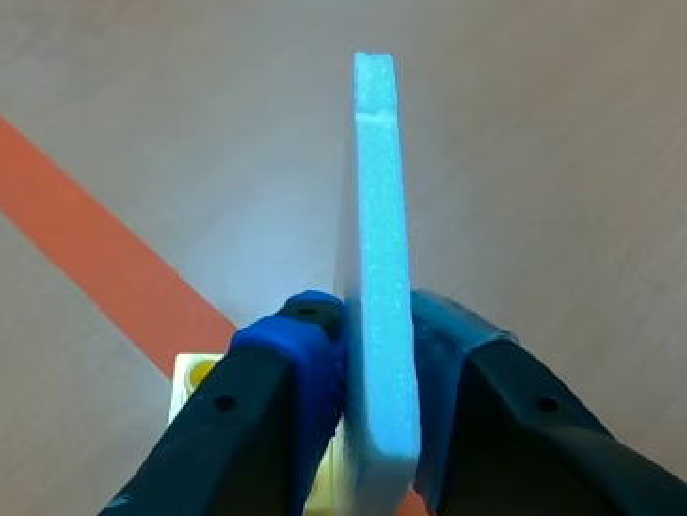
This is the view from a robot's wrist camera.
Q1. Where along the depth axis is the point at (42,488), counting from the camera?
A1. 0.148 m.

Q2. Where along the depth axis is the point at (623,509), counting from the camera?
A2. 0.067 m.

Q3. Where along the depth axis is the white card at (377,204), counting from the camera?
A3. 0.096 m.

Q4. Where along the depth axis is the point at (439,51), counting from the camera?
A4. 0.214 m.

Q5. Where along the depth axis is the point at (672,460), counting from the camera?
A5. 0.150 m.

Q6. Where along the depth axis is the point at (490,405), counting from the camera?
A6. 0.090 m.

